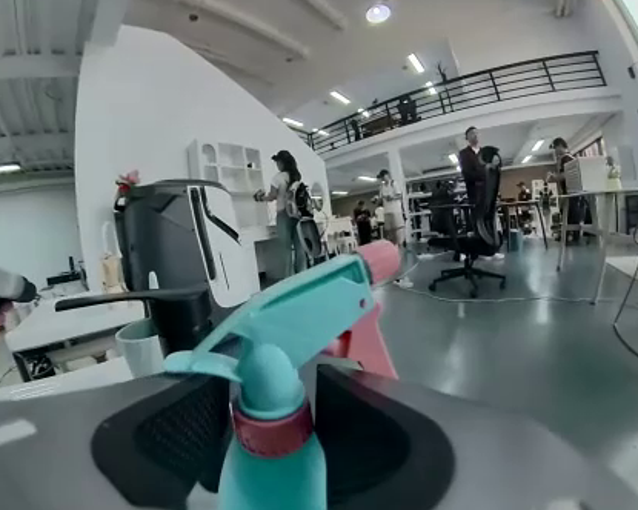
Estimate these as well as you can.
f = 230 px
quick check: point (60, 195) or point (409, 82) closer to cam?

point (60, 195)

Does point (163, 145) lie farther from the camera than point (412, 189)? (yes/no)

no

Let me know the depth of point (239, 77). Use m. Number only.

5.28

